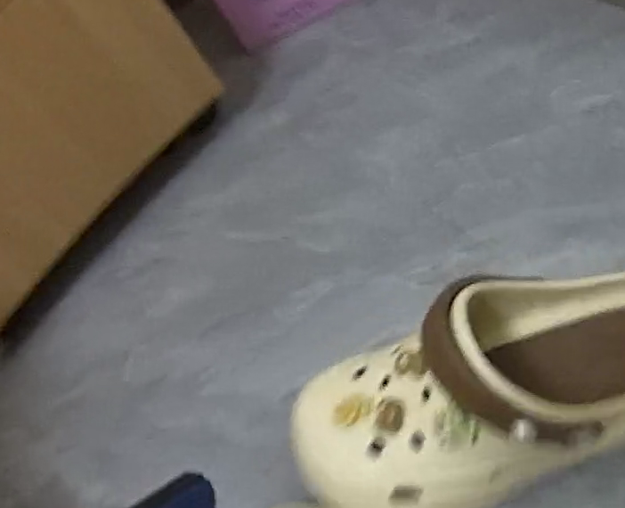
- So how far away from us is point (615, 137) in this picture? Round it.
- Roughly 46 centimetres
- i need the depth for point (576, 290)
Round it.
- Roughly 34 centimetres
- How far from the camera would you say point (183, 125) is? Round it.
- Roughly 67 centimetres
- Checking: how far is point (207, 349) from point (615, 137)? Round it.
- Roughly 36 centimetres
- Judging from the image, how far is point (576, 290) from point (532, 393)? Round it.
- Roughly 7 centimetres
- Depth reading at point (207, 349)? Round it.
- Roughly 53 centimetres
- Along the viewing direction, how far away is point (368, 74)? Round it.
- Roughly 64 centimetres
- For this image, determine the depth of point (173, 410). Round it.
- Roughly 51 centimetres
